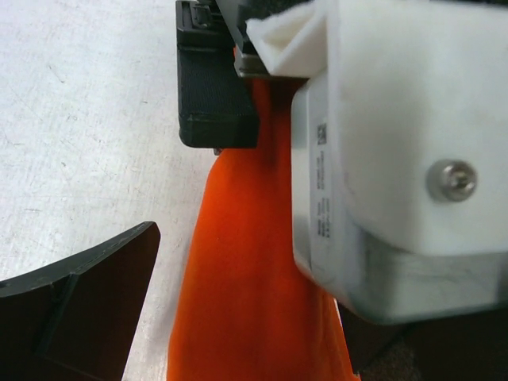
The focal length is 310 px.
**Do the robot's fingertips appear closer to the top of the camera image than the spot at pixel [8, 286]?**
Yes.

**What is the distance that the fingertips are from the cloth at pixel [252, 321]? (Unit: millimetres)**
Close to 41 millimetres.

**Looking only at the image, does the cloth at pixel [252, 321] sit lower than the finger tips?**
Yes.

